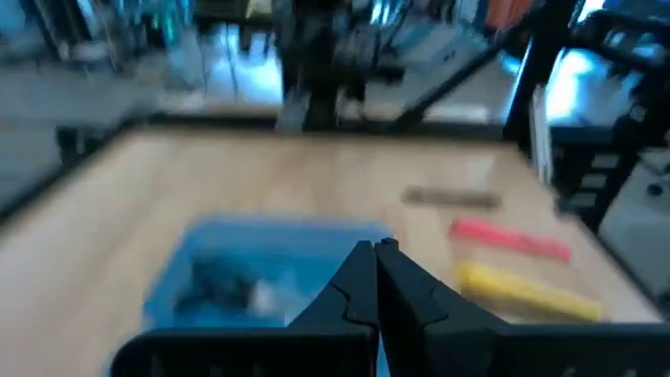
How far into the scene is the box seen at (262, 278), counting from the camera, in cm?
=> 35.6 cm
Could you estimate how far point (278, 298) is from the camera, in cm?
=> 33.3 cm
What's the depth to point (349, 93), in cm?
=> 62.7 cm
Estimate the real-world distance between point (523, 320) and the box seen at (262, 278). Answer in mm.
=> 261 mm
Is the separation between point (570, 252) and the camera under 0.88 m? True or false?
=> true
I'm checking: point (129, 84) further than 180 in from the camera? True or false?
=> false
